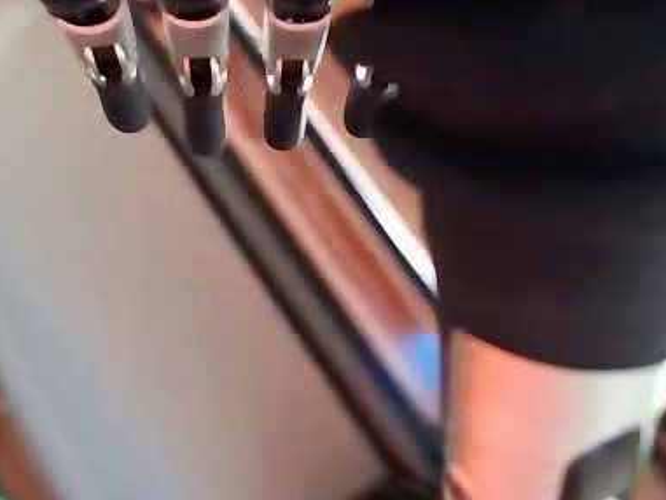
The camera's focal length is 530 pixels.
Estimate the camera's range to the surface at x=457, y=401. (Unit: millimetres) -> 111 millimetres
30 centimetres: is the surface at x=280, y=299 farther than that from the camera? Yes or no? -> yes
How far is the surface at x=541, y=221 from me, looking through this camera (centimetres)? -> 6.6 centimetres
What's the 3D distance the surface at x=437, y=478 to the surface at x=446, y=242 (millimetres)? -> 360 millimetres
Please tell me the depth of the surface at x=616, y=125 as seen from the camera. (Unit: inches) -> 2.3 inches
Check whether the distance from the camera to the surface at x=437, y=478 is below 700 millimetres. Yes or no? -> yes
